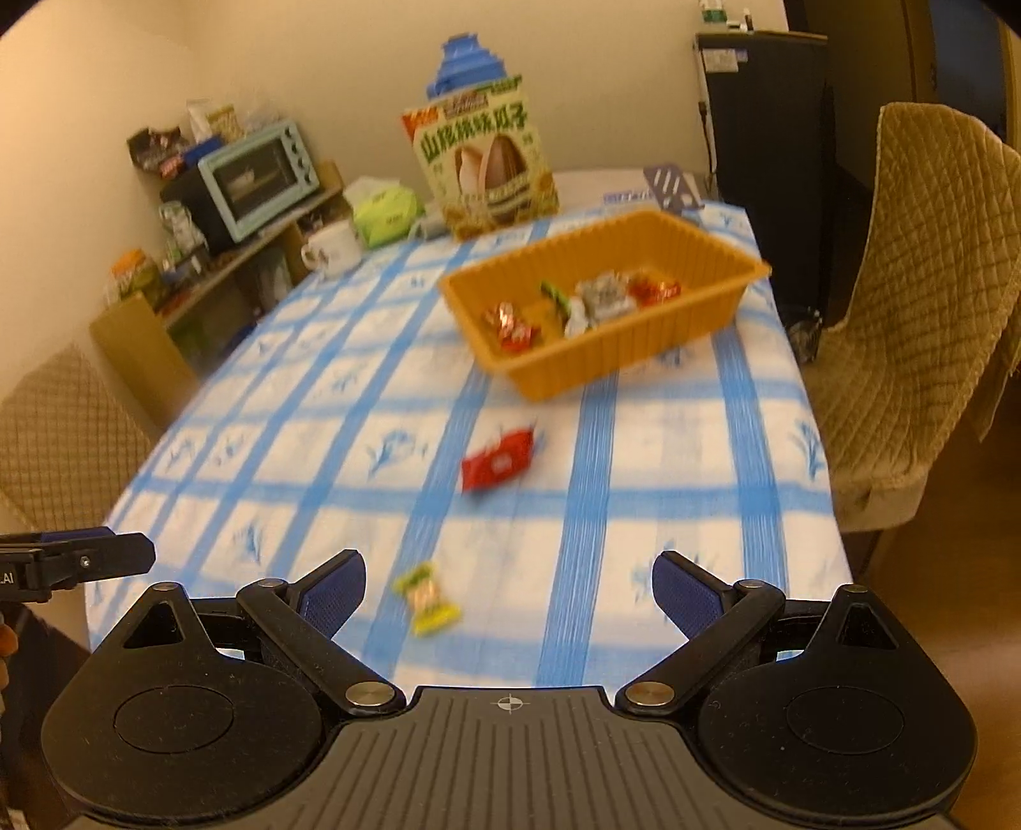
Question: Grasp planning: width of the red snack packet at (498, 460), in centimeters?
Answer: 3.0 centimeters

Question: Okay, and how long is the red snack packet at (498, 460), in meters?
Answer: 0.063 meters

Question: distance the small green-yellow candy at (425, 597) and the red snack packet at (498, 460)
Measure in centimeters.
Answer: 11.2 centimeters

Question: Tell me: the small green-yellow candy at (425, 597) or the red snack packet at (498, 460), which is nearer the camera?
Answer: the small green-yellow candy

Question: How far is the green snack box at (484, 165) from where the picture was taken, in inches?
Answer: 26.2 inches

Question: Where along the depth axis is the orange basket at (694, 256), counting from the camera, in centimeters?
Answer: 45.5 centimeters

